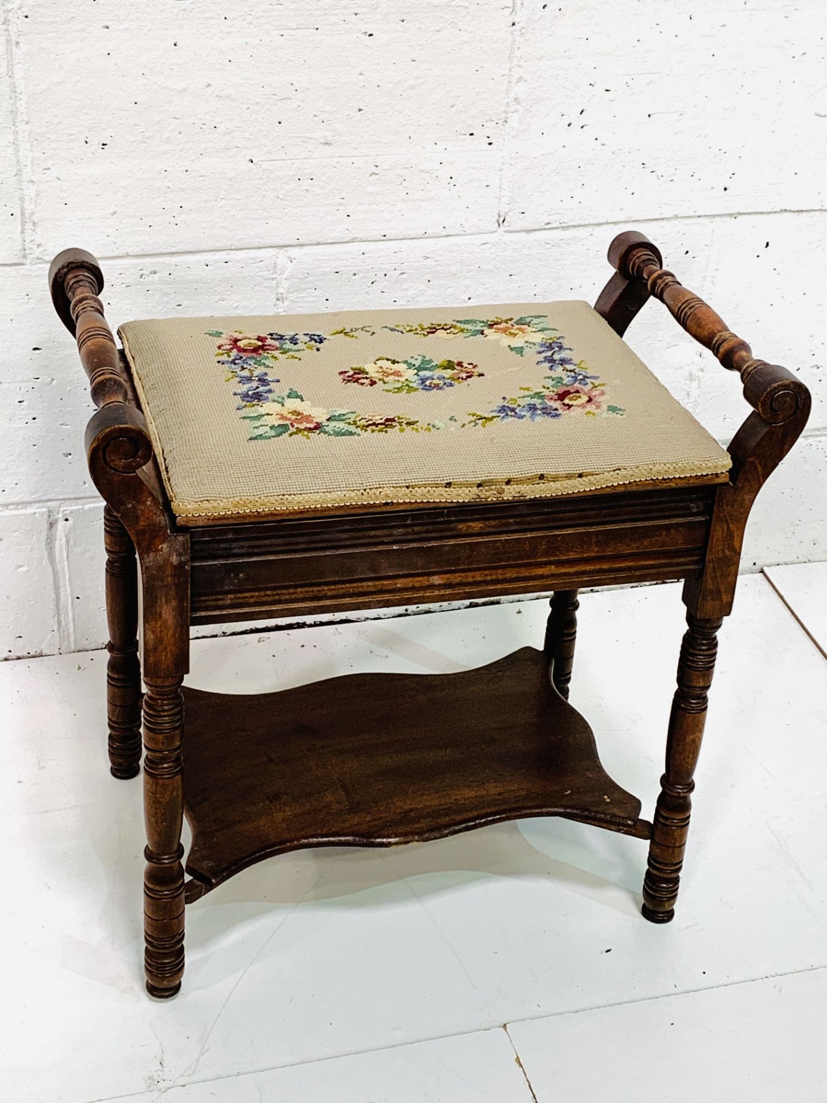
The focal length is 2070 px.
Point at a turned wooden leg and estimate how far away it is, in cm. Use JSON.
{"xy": [163, 836], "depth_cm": 170.7}
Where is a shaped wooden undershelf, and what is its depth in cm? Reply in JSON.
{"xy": [386, 763], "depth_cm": 190.9}
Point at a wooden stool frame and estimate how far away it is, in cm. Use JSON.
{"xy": [397, 568], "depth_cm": 164.8}
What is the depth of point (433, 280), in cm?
214.7
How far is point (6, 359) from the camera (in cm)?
205.4
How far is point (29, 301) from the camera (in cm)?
202.5
